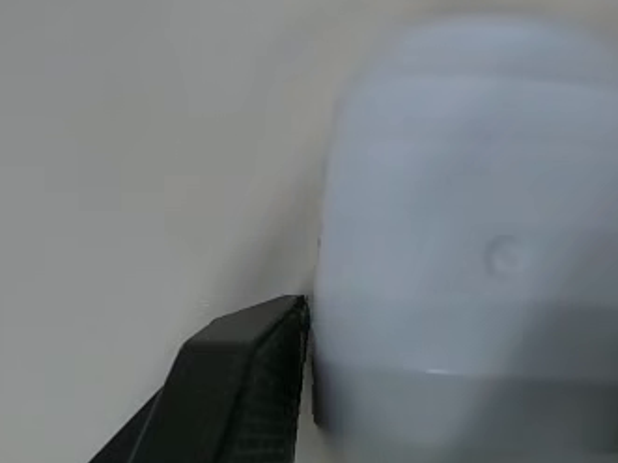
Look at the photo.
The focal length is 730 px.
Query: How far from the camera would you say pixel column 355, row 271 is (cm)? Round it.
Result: Estimated at 8cm.
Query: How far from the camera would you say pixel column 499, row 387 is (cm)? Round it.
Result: Estimated at 8cm.
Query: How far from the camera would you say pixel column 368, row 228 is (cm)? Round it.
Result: Estimated at 8cm.
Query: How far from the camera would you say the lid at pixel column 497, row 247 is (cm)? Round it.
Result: Estimated at 8cm.
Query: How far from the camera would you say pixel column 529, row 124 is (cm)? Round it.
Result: Estimated at 8cm.
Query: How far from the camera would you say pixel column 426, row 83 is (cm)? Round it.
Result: Estimated at 9cm.
